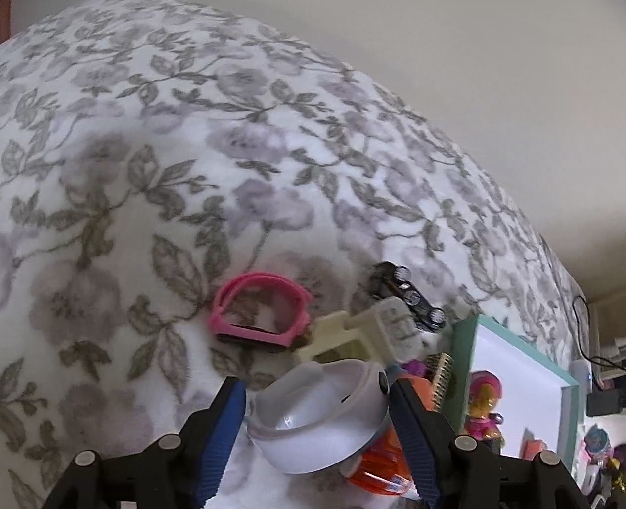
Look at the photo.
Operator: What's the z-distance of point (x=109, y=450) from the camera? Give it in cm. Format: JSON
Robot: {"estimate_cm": 11.9}
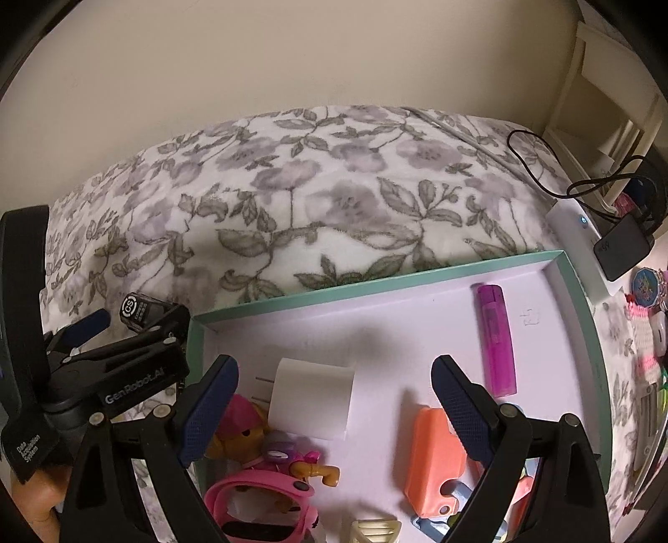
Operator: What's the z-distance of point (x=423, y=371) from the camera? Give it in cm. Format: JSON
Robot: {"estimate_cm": 15.1}
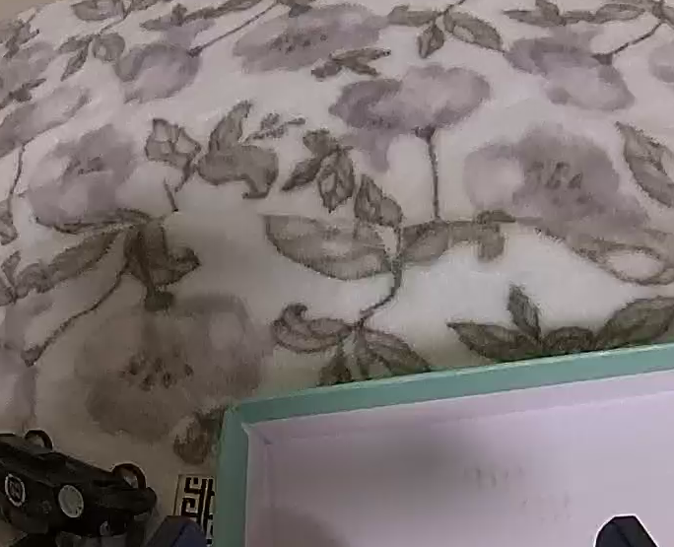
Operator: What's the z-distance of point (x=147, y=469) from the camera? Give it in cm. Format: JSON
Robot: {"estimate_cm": 19.0}
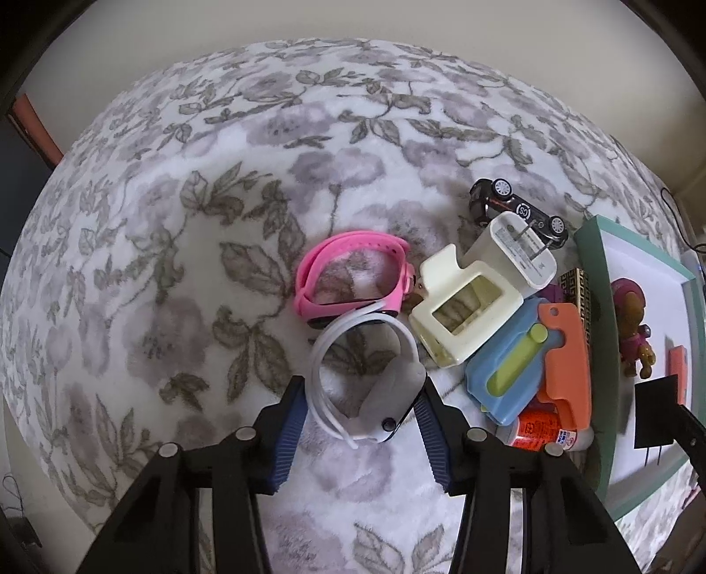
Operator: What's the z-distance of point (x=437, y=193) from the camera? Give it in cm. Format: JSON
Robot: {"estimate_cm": 16.9}
